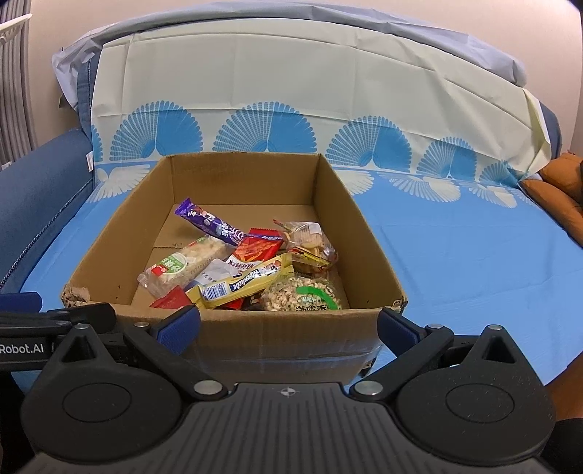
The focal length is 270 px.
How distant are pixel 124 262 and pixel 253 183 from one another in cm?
26.9

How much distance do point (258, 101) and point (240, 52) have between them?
15.2 centimetres

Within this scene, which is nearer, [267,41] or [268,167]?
[268,167]

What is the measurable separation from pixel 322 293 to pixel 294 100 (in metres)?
0.565

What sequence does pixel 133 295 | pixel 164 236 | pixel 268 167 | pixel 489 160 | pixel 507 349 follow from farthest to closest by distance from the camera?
pixel 489 160 > pixel 268 167 > pixel 164 236 > pixel 133 295 > pixel 507 349

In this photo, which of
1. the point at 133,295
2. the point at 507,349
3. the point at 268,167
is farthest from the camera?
the point at 268,167

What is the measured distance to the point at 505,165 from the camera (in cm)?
77.6

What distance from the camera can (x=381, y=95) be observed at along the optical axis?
25.89 inches

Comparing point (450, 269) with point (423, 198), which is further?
point (423, 198)

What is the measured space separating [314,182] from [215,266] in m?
0.249

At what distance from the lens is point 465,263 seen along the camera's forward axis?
43.8 centimetres

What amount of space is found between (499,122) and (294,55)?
778 millimetres

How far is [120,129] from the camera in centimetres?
59.1

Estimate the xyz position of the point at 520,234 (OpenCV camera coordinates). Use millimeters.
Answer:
(625, -29, 540)

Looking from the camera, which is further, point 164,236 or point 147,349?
point 164,236

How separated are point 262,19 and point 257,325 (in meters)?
0.749

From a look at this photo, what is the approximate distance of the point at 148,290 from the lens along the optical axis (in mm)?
304

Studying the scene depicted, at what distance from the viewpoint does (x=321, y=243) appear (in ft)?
1.063

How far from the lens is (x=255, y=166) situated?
1.510 ft

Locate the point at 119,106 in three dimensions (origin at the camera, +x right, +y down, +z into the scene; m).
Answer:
(-0.460, -0.376, 0.562)

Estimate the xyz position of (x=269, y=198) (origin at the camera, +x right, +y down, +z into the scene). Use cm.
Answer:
(-3.6, -8.7, 50.2)

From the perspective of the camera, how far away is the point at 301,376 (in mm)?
224

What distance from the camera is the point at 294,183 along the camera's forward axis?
0.485 metres
